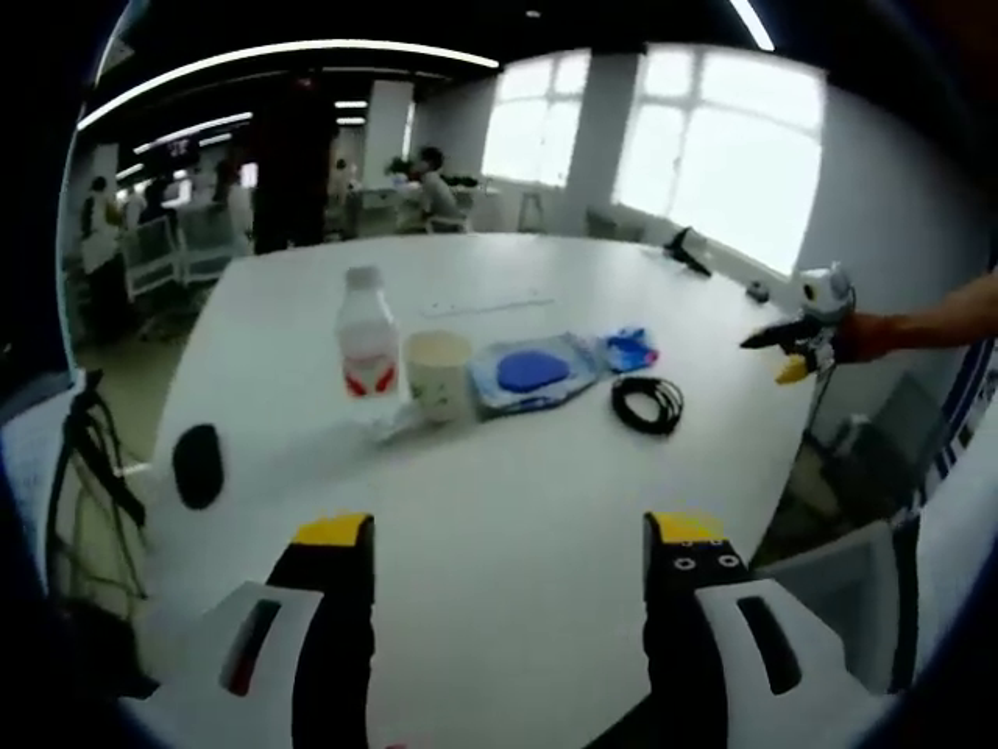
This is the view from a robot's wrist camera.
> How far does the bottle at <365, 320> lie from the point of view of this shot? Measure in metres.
0.243 metres
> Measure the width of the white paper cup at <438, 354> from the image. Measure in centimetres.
6.0 centimetres
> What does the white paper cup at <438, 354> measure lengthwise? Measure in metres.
0.095 metres
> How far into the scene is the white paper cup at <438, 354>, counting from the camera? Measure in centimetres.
31.7 centimetres
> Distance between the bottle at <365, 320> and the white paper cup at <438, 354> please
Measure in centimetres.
8.9 centimetres
